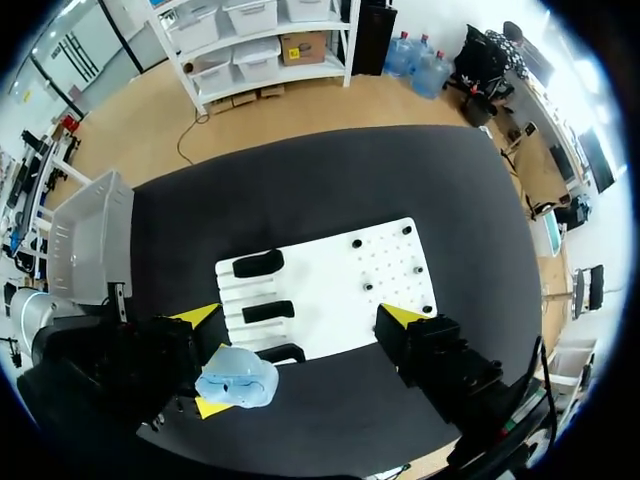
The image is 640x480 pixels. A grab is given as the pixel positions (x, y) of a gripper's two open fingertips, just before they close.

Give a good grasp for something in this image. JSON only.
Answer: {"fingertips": [[257, 248], [265, 284]]}

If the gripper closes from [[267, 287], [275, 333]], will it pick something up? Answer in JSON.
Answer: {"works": true}

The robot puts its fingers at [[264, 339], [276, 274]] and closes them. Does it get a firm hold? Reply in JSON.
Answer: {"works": false, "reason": "blocked"}

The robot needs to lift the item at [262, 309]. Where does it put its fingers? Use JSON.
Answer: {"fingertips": [[266, 294], [274, 326]]}

